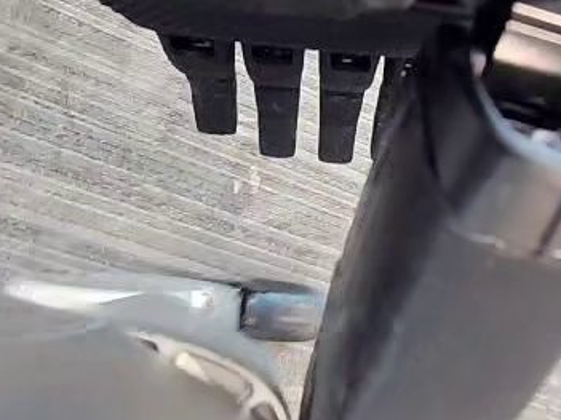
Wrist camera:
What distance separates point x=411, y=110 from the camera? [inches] The camera is 2.4 in from point x=411, y=110.
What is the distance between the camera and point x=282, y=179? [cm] Estimated at 64.1 cm.
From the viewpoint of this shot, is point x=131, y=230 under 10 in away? no
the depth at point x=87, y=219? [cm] About 58.0 cm from the camera.
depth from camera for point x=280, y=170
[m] 0.640 m, roughly.
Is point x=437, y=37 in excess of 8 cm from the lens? no
